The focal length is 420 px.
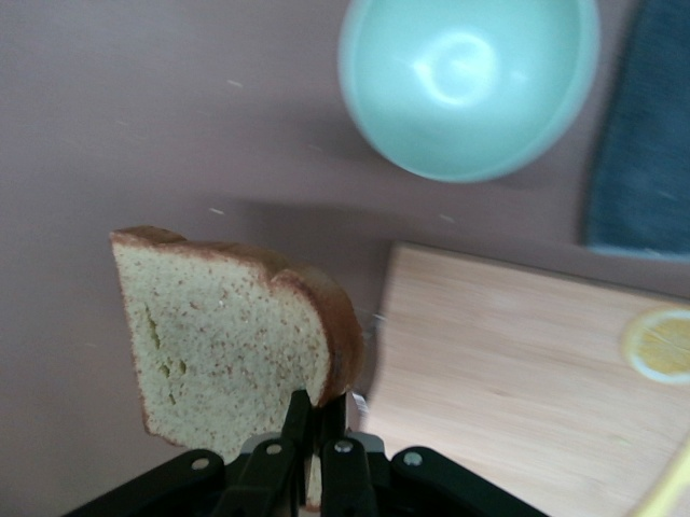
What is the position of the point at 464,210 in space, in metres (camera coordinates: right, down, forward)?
(0.087, -0.037, 0.310)

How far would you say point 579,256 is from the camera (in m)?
0.299

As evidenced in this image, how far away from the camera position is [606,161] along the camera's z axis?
0.888ft

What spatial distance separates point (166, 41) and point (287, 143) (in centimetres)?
12.5

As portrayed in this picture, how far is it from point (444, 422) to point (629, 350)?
0.157m

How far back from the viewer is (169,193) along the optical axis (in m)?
0.374

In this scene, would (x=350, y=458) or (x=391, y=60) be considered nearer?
(x=350, y=458)

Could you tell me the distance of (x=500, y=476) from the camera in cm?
37.1

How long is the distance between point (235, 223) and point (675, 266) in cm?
33.6

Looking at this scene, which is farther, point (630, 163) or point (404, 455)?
point (630, 163)

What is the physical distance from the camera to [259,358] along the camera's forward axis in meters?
0.166

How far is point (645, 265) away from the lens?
28.9cm

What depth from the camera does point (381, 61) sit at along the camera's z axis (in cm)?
26.5

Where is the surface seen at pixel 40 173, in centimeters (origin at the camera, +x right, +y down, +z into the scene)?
(-30.3, -8.5, 40.7)

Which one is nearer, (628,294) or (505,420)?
(628,294)

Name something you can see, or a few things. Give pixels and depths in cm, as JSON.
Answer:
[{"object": "lemon slice", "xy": [660, 345], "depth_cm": 29.3}, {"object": "board", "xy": [518, 365], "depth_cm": 33.0}]

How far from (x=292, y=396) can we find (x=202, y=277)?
0.064 meters

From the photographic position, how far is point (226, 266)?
16.7 cm
